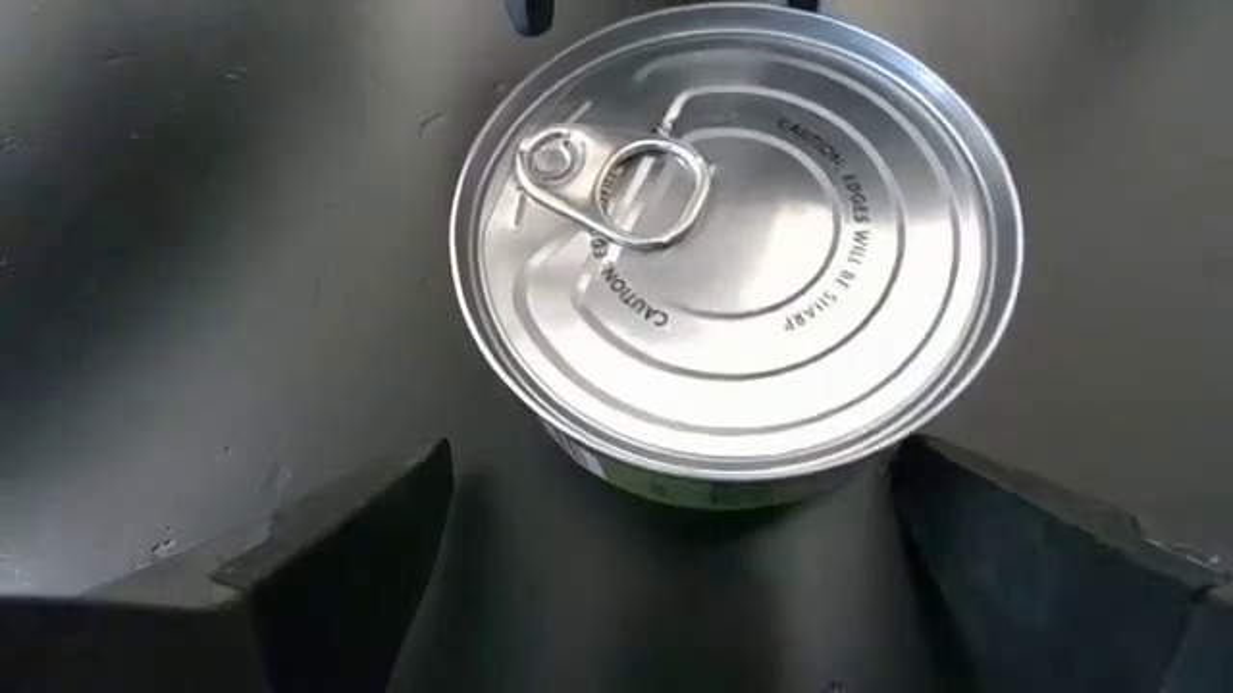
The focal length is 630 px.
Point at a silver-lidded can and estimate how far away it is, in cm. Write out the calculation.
Location: (738, 228)
Endpoints: (536, 412), (933, 73)
Span in pixels = √((933 - 536)² + (412 - 73)²) = 522 px
True span ≈ 7.5 cm
Distance = focal length × true span / span in pixels = 630 × 7.5 / 522 = 9.1 cm
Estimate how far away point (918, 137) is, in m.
0.089
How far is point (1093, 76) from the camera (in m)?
0.130
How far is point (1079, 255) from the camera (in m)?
0.115
